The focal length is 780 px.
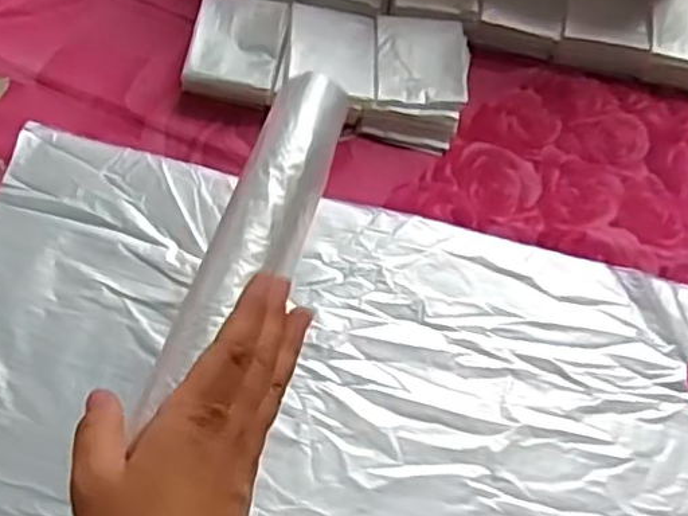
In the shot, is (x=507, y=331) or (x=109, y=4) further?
(x=109, y=4)

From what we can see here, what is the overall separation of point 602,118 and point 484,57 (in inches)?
3.80

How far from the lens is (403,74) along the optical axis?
1.853 feet

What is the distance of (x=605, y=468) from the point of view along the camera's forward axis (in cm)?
45.3

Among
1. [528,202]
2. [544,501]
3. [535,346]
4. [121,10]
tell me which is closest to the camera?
[544,501]

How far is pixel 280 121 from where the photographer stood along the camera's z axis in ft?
1.40

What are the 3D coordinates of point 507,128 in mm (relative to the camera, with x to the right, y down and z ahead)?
(116, -92, 579)

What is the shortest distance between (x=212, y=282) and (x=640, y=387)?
26.8cm

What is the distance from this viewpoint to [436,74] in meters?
0.56

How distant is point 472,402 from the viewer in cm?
46.6

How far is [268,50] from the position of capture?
1.851ft

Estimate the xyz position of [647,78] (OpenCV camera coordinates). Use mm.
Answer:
(224, -132, 612)

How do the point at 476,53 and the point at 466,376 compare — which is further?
the point at 476,53

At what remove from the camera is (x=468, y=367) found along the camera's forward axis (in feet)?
1.56

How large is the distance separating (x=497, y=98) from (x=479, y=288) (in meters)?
0.16

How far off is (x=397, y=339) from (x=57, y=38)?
340 millimetres

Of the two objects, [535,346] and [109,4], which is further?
[109,4]

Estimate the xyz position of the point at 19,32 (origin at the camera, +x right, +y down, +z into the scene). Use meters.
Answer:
(-0.241, -0.167, 0.571)

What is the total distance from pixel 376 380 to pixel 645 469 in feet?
0.52

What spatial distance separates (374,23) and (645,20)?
0.669 ft

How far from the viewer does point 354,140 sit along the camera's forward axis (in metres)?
0.56

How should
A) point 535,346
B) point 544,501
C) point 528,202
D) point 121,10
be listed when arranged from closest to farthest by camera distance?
point 544,501, point 535,346, point 528,202, point 121,10

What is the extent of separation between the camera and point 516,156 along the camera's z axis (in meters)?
0.57
